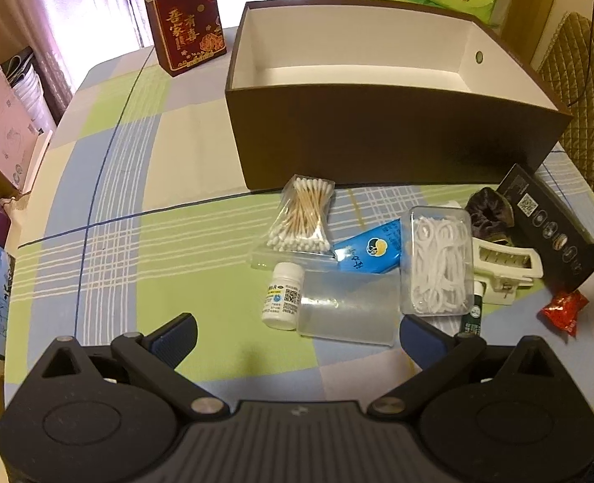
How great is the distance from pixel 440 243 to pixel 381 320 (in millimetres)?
76

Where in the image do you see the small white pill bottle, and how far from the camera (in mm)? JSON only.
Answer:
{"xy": [283, 296], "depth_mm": 224}

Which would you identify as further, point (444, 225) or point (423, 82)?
point (423, 82)

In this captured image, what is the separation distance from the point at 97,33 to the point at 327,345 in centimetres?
155.2

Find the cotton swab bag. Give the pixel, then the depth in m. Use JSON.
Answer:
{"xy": [303, 217], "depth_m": 0.266}

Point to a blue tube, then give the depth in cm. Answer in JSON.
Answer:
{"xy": [370, 248], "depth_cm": 26.2}

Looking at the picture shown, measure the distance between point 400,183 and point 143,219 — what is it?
0.271m

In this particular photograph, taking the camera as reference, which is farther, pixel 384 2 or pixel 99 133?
pixel 99 133

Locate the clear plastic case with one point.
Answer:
(349, 308)

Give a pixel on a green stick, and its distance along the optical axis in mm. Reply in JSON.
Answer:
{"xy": [474, 317], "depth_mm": 220}

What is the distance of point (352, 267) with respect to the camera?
10.15 inches

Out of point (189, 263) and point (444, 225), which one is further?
point (189, 263)

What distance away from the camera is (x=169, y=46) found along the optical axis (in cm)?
37.4

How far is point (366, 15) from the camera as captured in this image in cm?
34.6

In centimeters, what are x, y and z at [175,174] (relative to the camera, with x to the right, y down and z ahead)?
(-13.5, -7.4, 32.2)

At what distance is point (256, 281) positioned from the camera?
0.852 ft

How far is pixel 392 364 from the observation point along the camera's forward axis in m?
0.219

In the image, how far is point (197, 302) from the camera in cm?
25.0

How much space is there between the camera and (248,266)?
268 millimetres

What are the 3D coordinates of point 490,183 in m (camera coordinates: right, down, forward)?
(0.232, -0.070, 0.316)

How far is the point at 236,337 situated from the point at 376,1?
0.452 meters

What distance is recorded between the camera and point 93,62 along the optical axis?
1.056 m

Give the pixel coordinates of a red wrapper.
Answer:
(563, 310)
